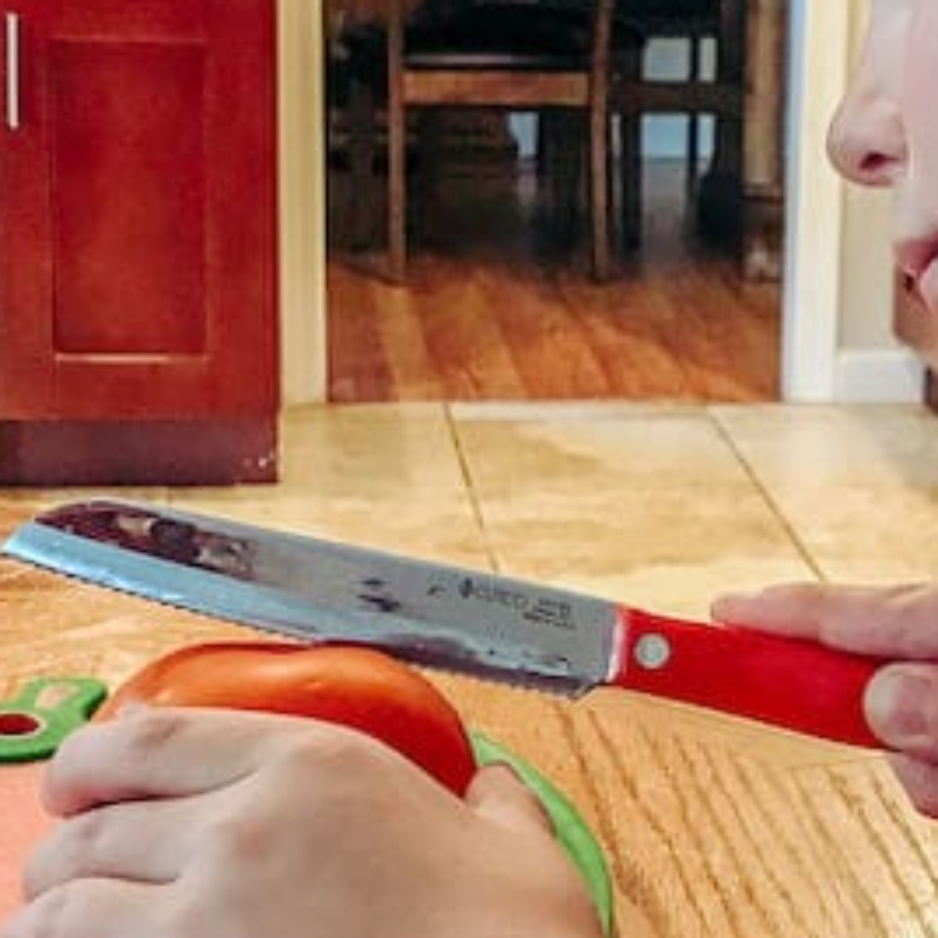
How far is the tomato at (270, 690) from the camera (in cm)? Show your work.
Edge pixels: (129, 678), (476, 768)
True size ≈ 8.9 cm
Size in the image = √((476 - 129)² + (768 - 678)²) = 358 px
Focal length ≈ 2750 px
Depth = focal length · true size / size in the image = 2750 · 8.9 / 358 = 68.4 cm
